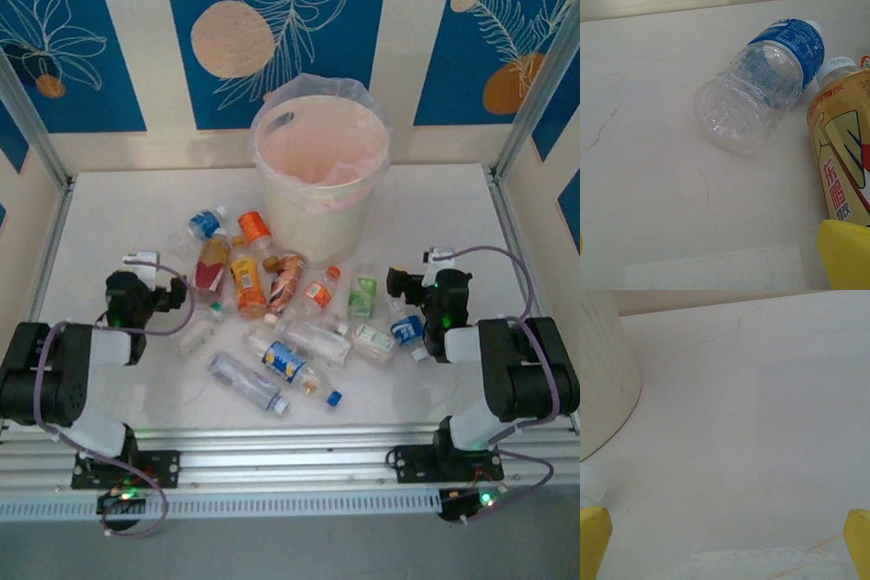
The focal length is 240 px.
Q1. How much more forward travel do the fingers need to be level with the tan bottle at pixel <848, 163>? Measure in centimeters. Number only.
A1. 4.0

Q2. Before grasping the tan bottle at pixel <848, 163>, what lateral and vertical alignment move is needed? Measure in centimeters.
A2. 8.0 to the right, 0.9 up

